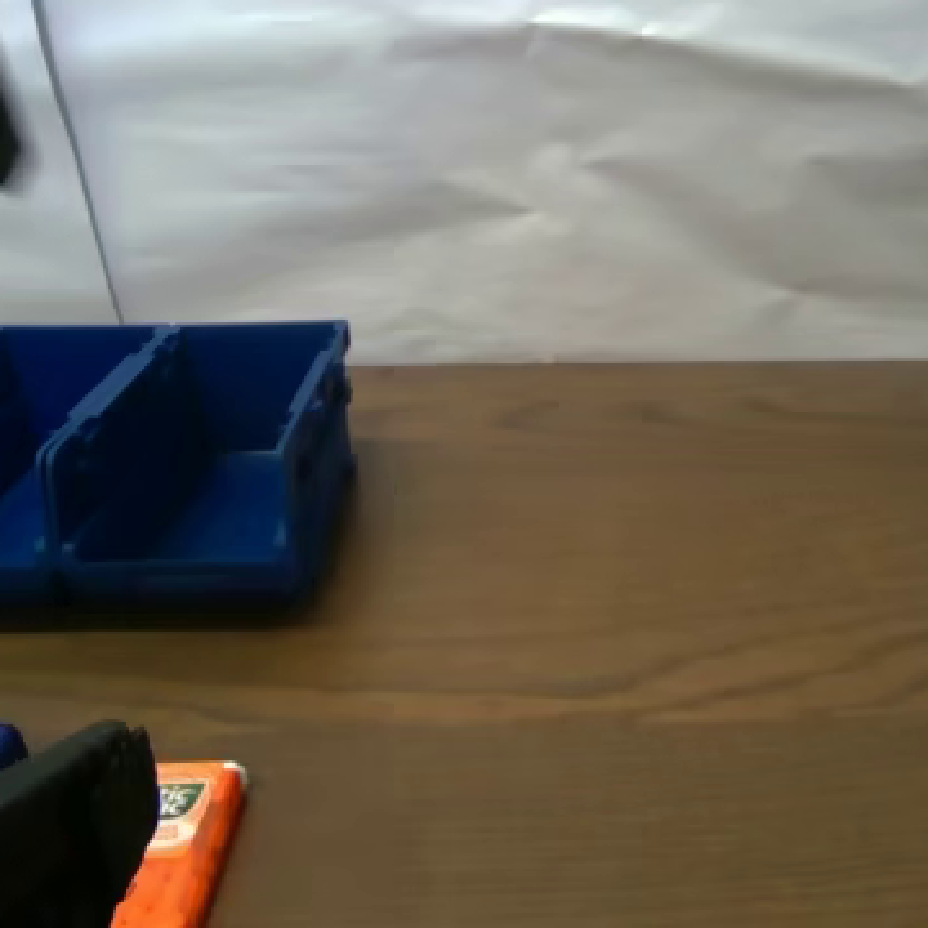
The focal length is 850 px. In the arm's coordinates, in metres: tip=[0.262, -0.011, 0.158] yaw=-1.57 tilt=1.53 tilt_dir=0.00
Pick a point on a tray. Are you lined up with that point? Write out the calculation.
Tray: pixel (73, 478)
Going straight down, the gripper lands: below the picture
Error right in the picture ≈ -0.206 m
Error up in the picture ≈ 0.226 m
Picture right, in the arm's axes = (cos(yaw), sin(yaw)) = (cos(-1.57), sin(-1.57)) = (0.001, -1.000)
Picture up, in the arm's axes = (-sin(yaw), cos(yaw)) = (1.000, 0.001)
Move = error right × picture right + error up × picture up = -0.206 × (0.001, -1.000) + 0.226 × (1.000, 0.001) = (0.226, 0.206) m
Target = tip + move = (0.262, -0.011) + (0.226, 0.206) = (0.488, 0.195) m
Distance to move = √(0.226² + 0.206²) = 0.306 m
Lined up (within 0.02 m)? 0.306 ≥ 0.02, so no
